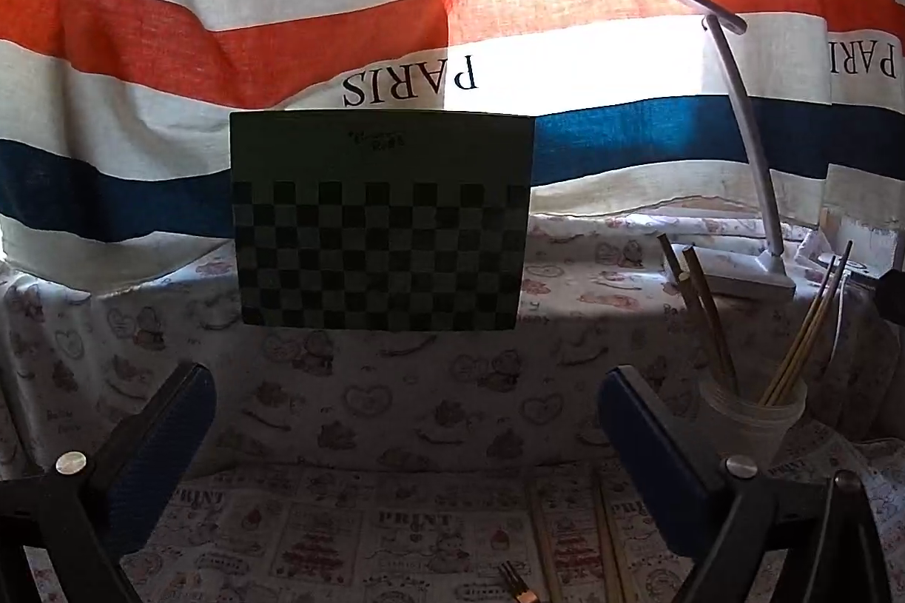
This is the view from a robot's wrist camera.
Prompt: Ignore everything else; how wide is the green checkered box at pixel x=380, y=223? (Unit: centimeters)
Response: 17.1 centimeters

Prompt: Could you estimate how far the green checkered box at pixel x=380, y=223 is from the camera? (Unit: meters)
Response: 0.255 meters

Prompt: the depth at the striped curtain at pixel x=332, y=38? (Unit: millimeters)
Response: 304 millimeters

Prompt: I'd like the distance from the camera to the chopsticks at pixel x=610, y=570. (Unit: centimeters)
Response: 21.5 centimeters

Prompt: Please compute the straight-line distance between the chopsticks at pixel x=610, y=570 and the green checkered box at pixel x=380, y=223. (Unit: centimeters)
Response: 27.4 centimeters

